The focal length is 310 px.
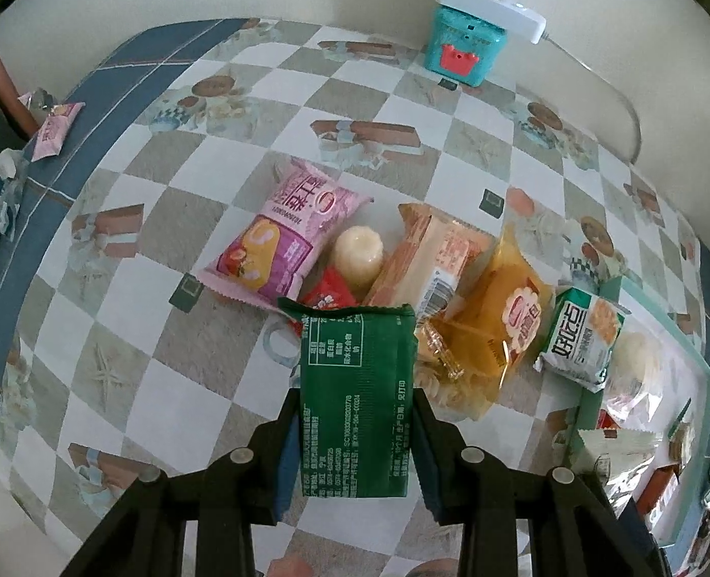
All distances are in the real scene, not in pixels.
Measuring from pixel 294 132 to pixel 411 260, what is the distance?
16.3 centimetres

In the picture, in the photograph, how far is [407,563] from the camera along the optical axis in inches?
5.76

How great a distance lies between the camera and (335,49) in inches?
11.80

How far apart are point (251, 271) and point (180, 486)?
122 mm

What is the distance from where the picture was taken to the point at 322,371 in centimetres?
10.4

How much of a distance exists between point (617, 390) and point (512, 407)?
0.298 feet

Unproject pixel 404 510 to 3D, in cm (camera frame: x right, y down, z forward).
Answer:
(3.2, 14.0, 16.0)

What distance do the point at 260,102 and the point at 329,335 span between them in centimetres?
26.2

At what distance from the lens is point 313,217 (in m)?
0.178

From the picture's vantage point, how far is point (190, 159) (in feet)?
0.748

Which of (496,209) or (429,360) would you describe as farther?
(496,209)

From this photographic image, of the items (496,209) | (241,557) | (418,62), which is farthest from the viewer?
(418,62)

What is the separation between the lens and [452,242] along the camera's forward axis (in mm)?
180

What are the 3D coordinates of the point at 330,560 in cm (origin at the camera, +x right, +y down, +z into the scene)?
(-1.6, 17.4, 14.4)

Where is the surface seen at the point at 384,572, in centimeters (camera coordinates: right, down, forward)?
(2.1, 18.7, 14.3)

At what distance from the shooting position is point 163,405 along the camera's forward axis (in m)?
0.167

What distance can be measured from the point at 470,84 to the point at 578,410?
0.361m

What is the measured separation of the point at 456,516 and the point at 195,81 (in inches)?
16.49

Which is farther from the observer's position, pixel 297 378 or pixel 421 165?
pixel 421 165

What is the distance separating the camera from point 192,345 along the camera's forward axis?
182mm

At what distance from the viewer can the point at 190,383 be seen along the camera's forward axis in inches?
6.84

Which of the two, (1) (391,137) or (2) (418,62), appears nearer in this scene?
(1) (391,137)

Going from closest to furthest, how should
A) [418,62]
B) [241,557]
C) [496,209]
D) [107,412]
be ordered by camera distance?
[241,557], [107,412], [496,209], [418,62]
